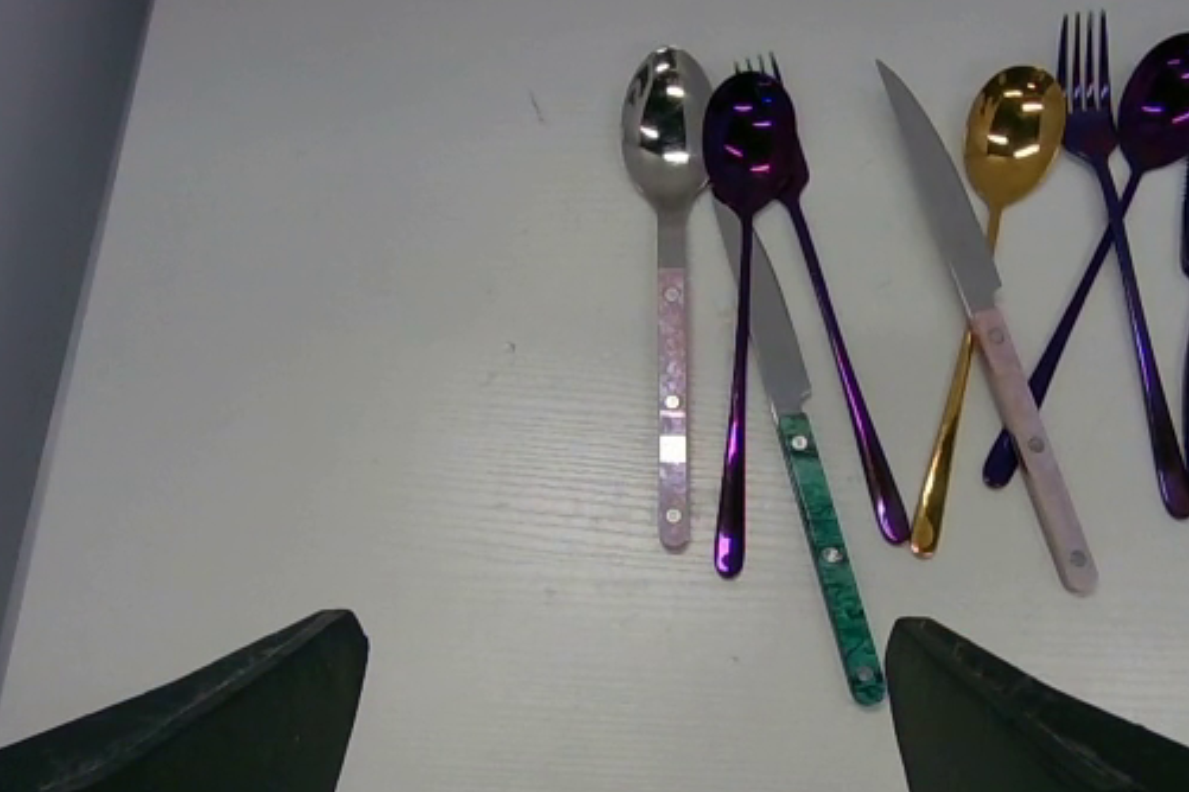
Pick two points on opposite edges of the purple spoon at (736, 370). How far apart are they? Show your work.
Real size ≈ 20.5 cm
Edges: (729, 577), (748, 72)
Size in the image = √((748 - 729)² + (577 - 72)²) = 505 px
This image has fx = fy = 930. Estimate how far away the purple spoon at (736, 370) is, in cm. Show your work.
Depth = focal length · real size / size in the image = 930 · 20.5 / 505 = 37.8 cm
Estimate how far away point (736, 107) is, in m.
0.372
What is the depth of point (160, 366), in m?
0.397
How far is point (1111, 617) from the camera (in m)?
0.345
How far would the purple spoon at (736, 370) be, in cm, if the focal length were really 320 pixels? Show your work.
Depth = focal length · real size / size in the image = 320 · 20.5 / 505 = 13.0 cm
